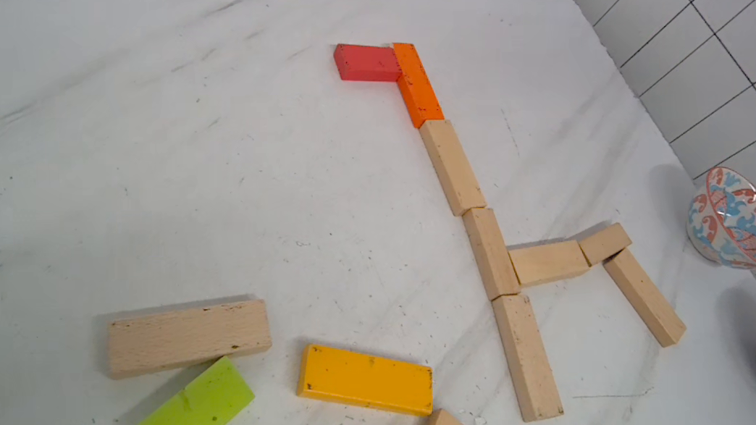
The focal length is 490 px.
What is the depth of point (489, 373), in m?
0.373
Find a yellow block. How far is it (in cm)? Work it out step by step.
Pixel: (349, 378)
Opposite edges: (303, 369), (431, 391)
Size in the image = √((431 − 303)² + (391 − 369)²) = 130 px
Actual size ≈ 8.9 cm
Depth = focal length × actual size / size in the image = 490 × 8.9 / 130 = 33.5 cm
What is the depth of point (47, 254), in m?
0.284
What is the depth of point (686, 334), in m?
0.487
